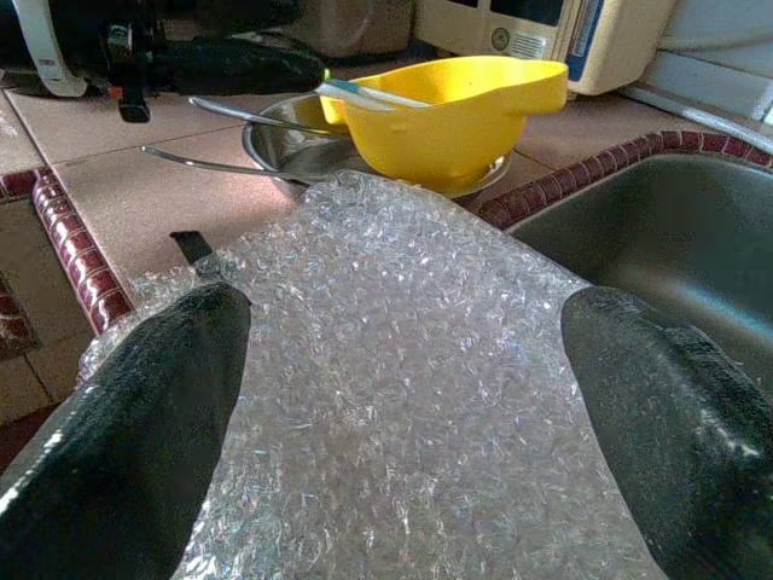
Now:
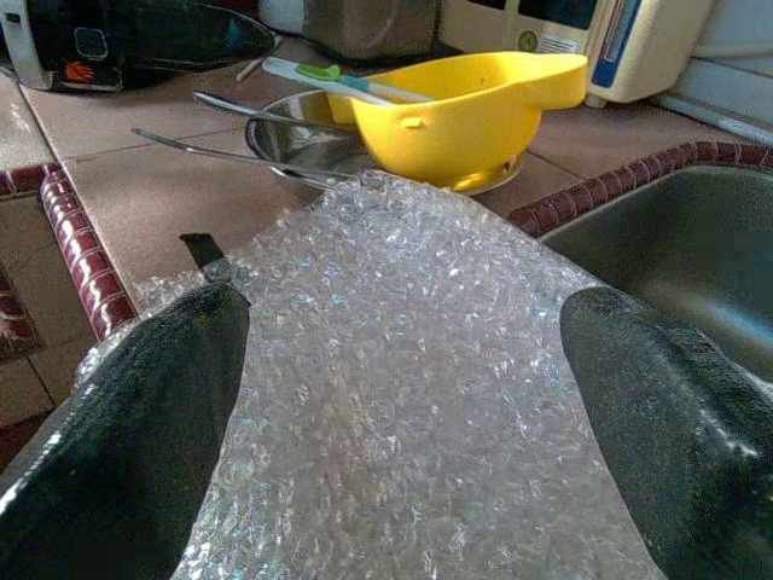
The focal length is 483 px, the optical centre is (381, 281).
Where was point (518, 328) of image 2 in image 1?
[483, 308]
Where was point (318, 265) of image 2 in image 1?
[300, 257]
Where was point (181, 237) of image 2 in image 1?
[172, 235]
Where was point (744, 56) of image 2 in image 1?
[706, 48]
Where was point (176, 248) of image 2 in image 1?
[167, 245]
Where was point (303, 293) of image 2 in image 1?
[288, 282]
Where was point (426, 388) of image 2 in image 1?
[399, 364]
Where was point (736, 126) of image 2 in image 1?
[699, 115]
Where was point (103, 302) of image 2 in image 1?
[100, 298]
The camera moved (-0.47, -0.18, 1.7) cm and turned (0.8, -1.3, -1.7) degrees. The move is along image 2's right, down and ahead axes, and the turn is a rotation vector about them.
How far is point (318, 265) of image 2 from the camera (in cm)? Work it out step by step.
In image 1: (300, 257)
Lens distortion: small
With the camera's turn undone = (300, 257) rotated by (-0.8, 1.3, 1.7) degrees = (312, 262)
Shift in x = 312 - 318 = -6 px, too small to triangulate
Depth ~ 18.6 cm
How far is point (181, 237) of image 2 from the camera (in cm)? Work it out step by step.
In image 1: (172, 235)
Lens distortion: small
With the camera's turn undone = (172, 235) rotated by (-0.8, 1.3, 1.7) degrees = (186, 236)
Shift in x = 186 - 181 = 5 px, too small to triangulate
Depth ~ 24.7 cm
